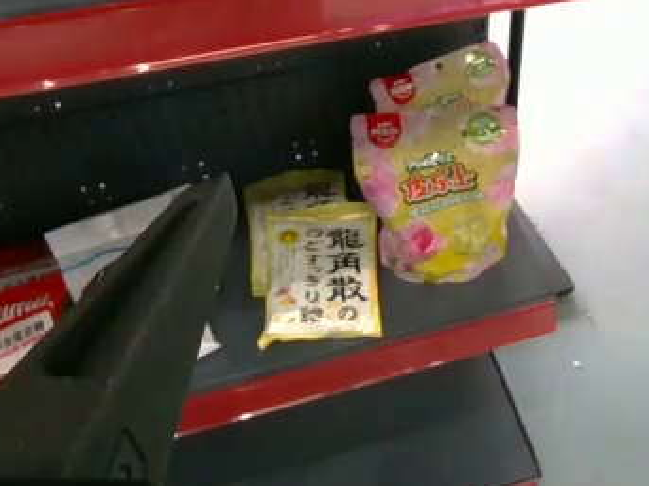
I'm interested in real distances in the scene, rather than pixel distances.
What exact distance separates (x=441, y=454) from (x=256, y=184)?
541 mm

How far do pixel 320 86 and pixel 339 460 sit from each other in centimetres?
61.0

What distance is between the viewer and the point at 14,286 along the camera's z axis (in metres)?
0.766

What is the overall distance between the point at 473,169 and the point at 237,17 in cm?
34.5

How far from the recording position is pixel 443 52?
2.613 ft

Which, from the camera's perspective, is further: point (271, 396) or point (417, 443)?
point (417, 443)

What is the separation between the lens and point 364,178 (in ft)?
2.155

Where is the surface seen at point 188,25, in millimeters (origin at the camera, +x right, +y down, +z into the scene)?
(-75, -124, 365)

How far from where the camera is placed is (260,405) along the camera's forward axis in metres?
0.689

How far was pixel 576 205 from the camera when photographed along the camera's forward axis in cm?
159.0

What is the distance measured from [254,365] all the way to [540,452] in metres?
0.747

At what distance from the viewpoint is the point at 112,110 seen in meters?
0.780

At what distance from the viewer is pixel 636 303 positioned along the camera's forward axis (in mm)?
1371

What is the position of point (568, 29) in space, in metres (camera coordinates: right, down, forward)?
(0.875, -0.768, 2.104)

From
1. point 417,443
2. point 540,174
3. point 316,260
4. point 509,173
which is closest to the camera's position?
point 509,173

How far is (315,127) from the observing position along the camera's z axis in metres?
0.841

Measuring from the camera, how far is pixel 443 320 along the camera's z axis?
70.0cm

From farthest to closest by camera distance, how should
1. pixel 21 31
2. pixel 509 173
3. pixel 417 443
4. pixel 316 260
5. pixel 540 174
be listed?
pixel 540 174 > pixel 417 443 > pixel 316 260 > pixel 509 173 > pixel 21 31

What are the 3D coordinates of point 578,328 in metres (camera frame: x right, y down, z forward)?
(0.575, 0.194, 1.351)

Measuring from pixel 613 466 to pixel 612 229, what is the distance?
2.061 feet

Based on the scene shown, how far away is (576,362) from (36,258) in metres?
1.032

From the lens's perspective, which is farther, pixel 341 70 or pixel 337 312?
pixel 341 70

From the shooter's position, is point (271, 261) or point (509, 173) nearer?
point (509, 173)
